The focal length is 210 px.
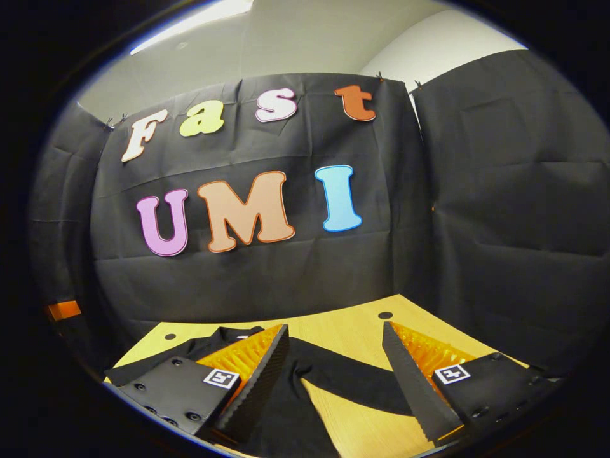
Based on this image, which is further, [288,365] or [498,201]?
[498,201]

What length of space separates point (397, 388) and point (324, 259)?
1.907 feet

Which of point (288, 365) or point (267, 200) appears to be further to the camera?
point (267, 200)

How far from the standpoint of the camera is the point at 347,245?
0.800 m

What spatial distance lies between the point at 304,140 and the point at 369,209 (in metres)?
0.422

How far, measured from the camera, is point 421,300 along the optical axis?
85.0 centimetres

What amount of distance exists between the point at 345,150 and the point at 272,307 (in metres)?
0.789

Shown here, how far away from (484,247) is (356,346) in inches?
26.97

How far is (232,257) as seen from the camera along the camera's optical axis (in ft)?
2.496

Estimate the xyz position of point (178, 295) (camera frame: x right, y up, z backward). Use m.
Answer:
(-0.551, -0.297, -0.730)

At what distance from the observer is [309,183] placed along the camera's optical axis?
0.808m

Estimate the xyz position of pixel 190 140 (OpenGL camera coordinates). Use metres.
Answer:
(-0.524, 0.462, -0.770)

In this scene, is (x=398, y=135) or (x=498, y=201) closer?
(x=498, y=201)

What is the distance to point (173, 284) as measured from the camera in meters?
0.731

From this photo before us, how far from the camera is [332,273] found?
792 mm

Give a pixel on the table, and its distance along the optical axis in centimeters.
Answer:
(345, 331), 56.6 centimeters

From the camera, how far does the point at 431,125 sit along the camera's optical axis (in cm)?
76.2

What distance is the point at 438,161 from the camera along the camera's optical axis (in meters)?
0.790
